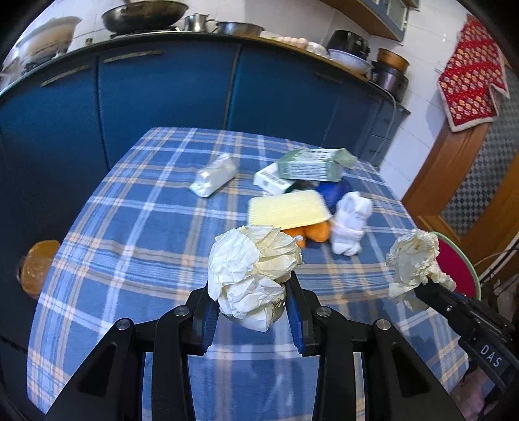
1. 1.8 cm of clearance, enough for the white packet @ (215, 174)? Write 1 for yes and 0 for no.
0
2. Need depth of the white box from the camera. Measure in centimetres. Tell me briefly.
Around 27.3 cm.
